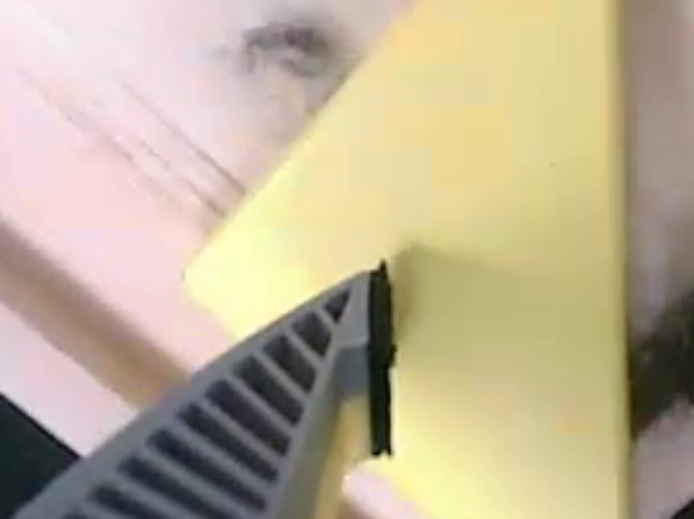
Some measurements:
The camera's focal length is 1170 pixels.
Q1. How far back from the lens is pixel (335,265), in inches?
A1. 5.2 in

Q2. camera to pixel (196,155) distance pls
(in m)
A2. 0.134 m

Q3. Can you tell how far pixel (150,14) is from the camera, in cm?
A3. 12.9 cm

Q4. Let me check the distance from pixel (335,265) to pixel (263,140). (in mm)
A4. 16 mm

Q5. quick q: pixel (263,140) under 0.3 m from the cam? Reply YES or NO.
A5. YES

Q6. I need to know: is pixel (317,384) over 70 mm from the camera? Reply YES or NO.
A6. YES

